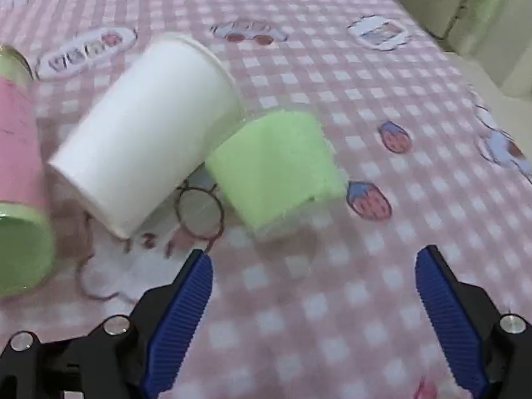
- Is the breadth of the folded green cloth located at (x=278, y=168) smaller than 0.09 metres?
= yes
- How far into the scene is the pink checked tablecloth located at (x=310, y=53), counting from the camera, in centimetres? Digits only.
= 30.5
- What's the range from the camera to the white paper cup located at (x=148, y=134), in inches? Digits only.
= 5.6
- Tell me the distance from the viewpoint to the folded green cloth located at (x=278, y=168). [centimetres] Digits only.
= 15.0
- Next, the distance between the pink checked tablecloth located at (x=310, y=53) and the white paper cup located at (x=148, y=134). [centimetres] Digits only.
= 19.6
